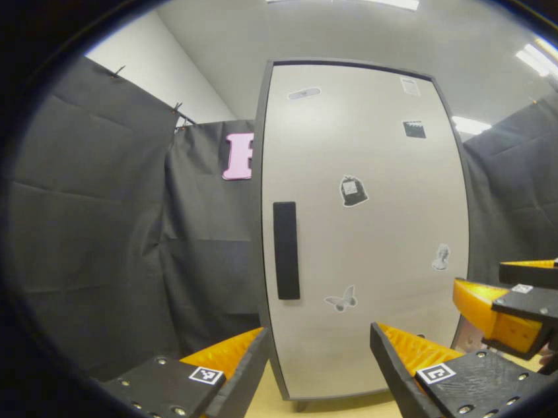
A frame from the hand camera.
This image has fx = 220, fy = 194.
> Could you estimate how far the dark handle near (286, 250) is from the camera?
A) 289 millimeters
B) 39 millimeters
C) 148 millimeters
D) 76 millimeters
A) 289 millimeters
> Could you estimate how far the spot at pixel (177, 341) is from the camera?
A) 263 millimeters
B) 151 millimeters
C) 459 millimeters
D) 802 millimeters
D) 802 millimeters
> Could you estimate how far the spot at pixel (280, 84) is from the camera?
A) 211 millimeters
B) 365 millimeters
B) 365 millimeters
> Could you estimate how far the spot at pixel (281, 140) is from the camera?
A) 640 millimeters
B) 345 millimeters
B) 345 millimeters
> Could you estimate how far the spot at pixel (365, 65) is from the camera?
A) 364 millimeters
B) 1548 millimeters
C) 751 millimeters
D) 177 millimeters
A) 364 millimeters
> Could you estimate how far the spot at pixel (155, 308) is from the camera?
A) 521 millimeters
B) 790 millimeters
B) 790 millimeters
